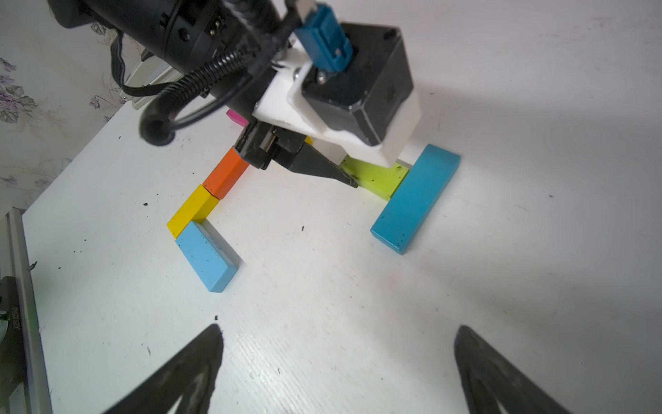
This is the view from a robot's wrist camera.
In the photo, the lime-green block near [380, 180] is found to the right of the gripper.
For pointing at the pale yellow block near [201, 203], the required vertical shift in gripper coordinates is down.
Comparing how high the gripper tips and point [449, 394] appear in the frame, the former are higher.
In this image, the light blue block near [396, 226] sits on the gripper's right.
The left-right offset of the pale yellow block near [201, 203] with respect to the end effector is 0.157 m left.
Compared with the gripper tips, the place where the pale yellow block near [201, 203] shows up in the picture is higher.
